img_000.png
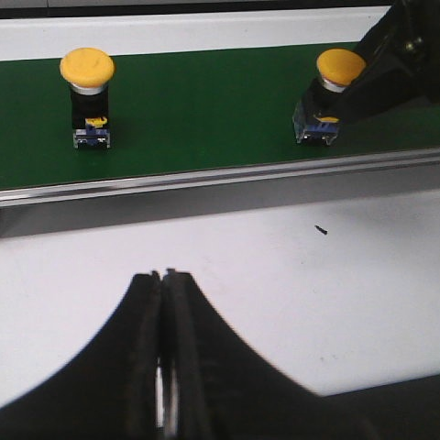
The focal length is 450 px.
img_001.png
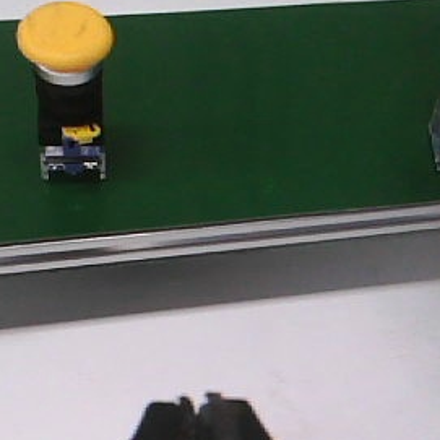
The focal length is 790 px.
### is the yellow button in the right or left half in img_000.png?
left

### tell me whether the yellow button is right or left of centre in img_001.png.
left

